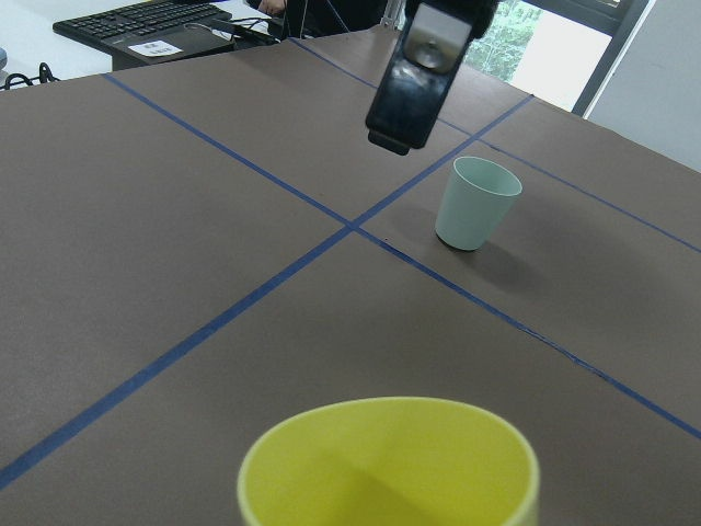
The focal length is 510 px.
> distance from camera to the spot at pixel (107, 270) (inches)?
Around 15.9 inches
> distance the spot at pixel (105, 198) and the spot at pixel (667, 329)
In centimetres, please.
Around 60.1 centimetres
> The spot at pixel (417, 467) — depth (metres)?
Around 0.162 metres
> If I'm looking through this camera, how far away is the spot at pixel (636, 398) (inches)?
Around 18.6 inches
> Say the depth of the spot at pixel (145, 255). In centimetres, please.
Around 42.8 centimetres
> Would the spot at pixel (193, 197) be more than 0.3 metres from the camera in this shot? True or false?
True
